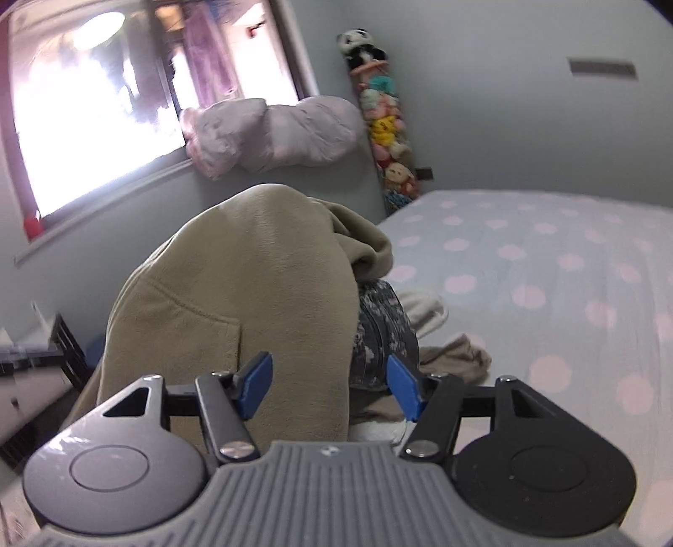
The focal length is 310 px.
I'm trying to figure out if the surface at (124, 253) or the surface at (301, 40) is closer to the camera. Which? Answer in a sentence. The surface at (124, 253) is closest.
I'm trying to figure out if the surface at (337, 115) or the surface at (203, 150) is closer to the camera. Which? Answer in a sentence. The surface at (203, 150) is closest.
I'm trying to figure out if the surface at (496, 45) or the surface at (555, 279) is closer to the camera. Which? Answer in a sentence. The surface at (555, 279) is closest.
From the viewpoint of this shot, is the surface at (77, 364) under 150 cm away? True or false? true
